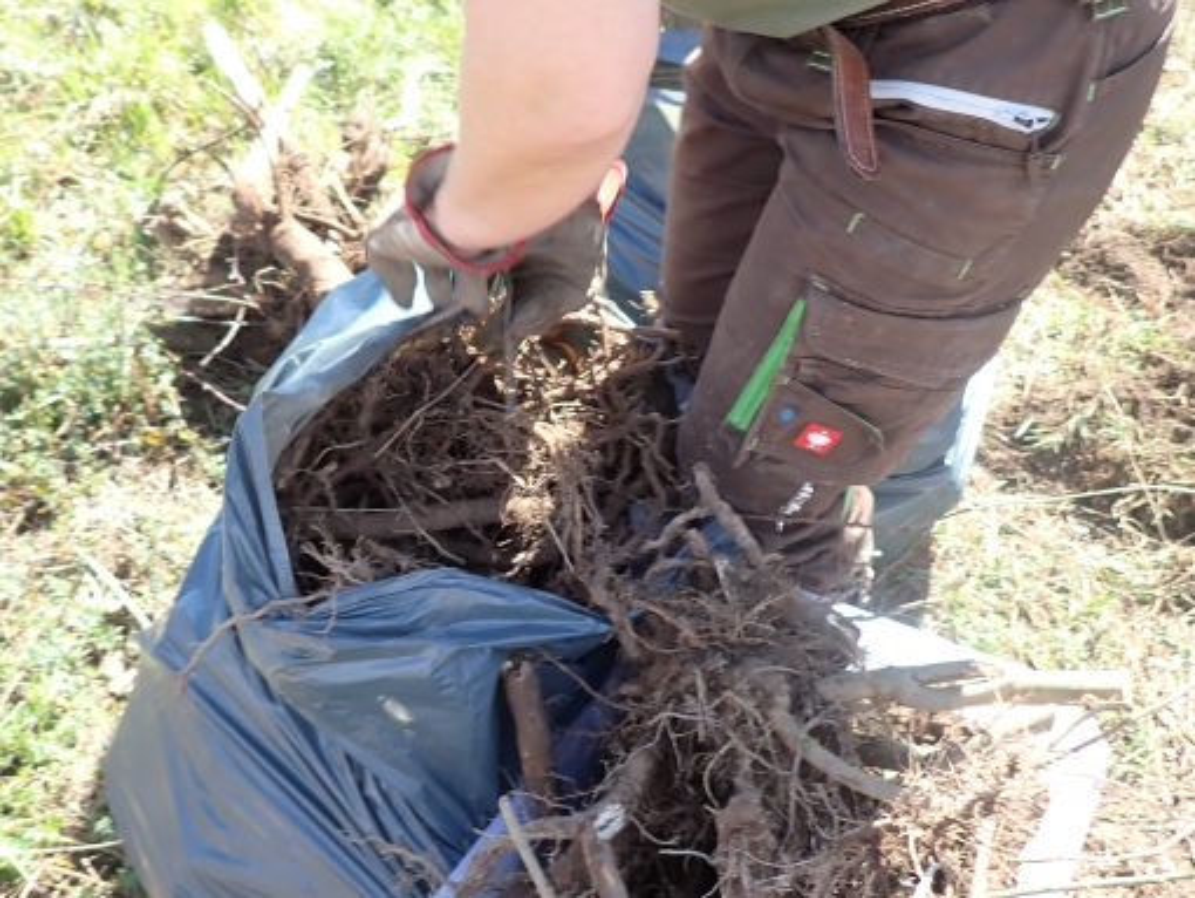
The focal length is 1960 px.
Query: How far from the pants pocket at (858, 385) is the gray work glove at (528, 263)?
Result: Around 0.3 m
Query: Give me a length estimate for the pants pocket at (858, 385).
Result: Around 0.3 m
Query: 0.4 m wide hole, the pants pocket at (858, 385) pass or not
Result: Yes
